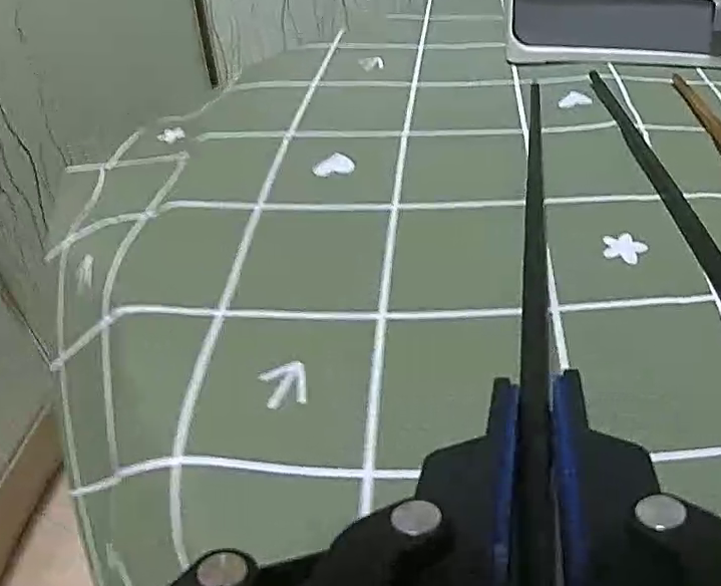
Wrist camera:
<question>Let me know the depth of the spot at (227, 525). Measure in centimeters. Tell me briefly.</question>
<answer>Roughly 13.4 centimetres.</answer>
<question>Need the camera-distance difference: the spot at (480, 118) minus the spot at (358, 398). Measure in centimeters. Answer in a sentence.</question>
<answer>The spot at (480, 118) sits 9.3 centimetres further back.</answer>
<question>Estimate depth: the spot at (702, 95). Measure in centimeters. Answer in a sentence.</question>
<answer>It's about 24.5 centimetres away.</answer>
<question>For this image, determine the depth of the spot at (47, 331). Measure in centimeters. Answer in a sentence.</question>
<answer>The depth is 65.7 centimetres.</answer>
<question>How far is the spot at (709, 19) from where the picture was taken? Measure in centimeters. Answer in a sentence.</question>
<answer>I'd say 24.8 centimetres.</answer>
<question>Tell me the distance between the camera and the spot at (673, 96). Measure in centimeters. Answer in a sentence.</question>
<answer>Its depth is about 24.5 centimetres.</answer>
